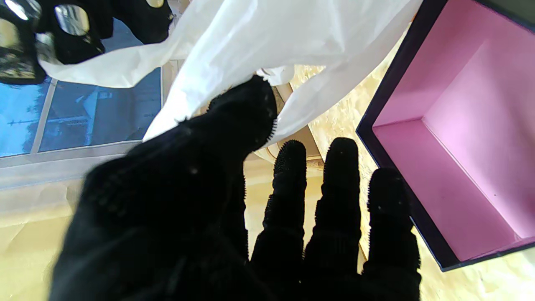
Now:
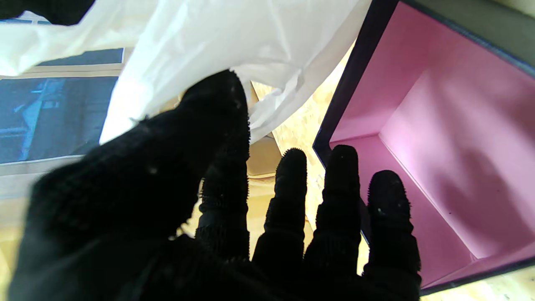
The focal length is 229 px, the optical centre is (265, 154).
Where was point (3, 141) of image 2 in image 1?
[70, 128]
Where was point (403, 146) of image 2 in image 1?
[448, 130]
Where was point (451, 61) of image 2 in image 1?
[506, 43]
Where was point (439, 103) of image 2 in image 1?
[491, 86]
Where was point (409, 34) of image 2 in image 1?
[463, 18]
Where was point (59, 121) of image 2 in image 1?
[114, 110]
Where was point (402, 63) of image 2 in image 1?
[453, 47]
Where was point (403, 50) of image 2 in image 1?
[455, 34]
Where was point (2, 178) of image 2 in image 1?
[73, 161]
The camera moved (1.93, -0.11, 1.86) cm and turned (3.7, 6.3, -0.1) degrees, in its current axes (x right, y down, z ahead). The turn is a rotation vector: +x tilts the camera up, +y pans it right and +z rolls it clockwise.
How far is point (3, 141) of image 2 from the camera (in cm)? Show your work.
Same point in image 1: (70, 128)
Lens distortion: too large to triangulate
Depth: about 36.7 cm
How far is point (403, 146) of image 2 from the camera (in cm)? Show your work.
Same point in image 1: (448, 130)
Lens distortion: small
With the camera's turn undone = (448, 130) rotated by (-3.7, -6.3, 0.1) degrees = (409, 146)
Disparity in x = 409 - 403 = 6 px, too small to triangulate
Depth: about 20.9 cm
